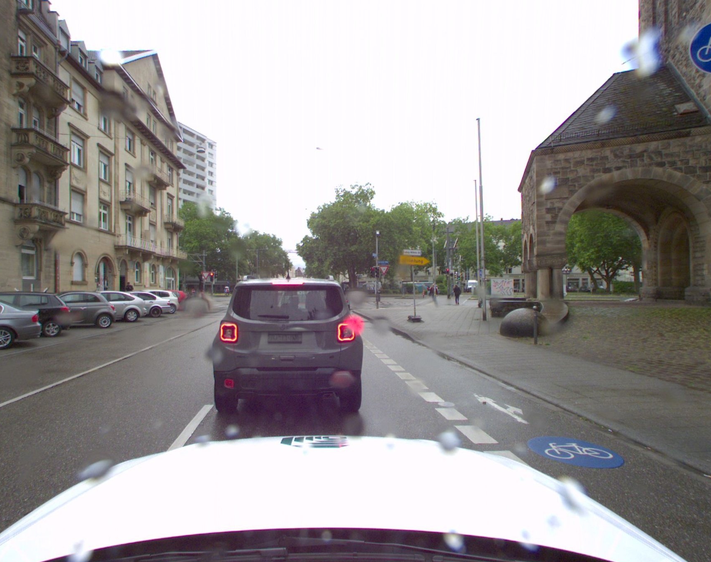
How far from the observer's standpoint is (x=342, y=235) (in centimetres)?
7205

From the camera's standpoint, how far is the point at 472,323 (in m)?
15.4

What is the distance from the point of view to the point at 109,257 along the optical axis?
27.6 m

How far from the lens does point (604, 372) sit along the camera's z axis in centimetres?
731

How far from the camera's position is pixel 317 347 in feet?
14.6

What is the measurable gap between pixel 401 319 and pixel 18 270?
62.2ft

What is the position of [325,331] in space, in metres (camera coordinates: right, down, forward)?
(-0.37, 0.56, 4.50)

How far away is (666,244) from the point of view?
2020 cm

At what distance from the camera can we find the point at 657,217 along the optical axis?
2013 cm

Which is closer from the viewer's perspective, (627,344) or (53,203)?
(627,344)

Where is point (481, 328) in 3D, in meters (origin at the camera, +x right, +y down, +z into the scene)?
(3.92, 1.52, 13.60)

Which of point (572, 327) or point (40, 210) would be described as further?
point (40, 210)

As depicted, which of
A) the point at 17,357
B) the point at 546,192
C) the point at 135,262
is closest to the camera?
the point at 17,357

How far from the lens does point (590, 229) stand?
61.6 meters

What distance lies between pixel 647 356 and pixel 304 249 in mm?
67860

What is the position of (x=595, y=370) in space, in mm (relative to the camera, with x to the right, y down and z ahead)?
(4050, 1527, 7514)

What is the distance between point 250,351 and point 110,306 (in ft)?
48.4

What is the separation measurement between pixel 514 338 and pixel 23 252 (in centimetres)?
2299

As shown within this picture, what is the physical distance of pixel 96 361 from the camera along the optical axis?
8218 mm

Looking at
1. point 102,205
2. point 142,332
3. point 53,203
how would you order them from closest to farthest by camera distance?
point 142,332 < point 53,203 < point 102,205

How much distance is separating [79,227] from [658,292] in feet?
104

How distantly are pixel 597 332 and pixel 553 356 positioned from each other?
11.3 ft

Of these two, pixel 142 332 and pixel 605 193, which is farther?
pixel 605 193
